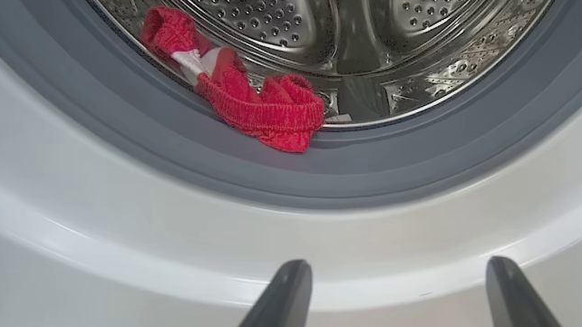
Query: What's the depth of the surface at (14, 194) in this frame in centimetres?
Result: ~29.0 centimeters
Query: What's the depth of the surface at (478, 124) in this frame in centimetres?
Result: ~26.6 centimeters
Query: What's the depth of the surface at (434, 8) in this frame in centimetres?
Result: ~56.5 centimeters
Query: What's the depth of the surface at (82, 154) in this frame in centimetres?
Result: ~27.6 centimeters
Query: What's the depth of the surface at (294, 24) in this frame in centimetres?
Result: ~59.8 centimeters
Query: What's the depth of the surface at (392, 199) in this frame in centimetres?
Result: ~28.4 centimeters
